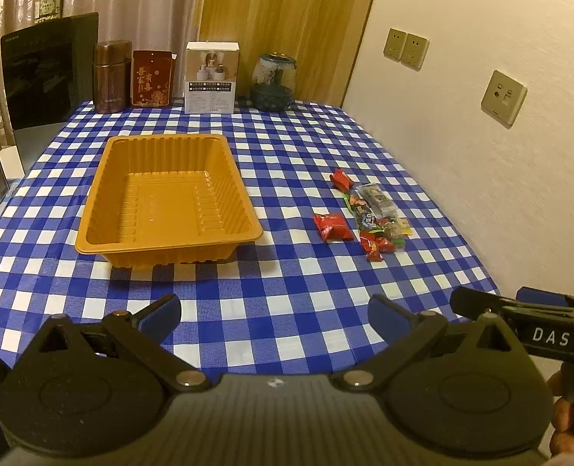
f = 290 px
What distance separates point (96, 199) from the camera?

I'd say 30.4 centimetres.

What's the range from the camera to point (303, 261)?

38.9 centimetres from the camera.

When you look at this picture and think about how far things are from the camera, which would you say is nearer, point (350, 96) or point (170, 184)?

It's point (170, 184).

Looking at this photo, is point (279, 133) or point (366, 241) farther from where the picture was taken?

That's point (279, 133).

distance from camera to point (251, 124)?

About 68.4 centimetres from the camera.

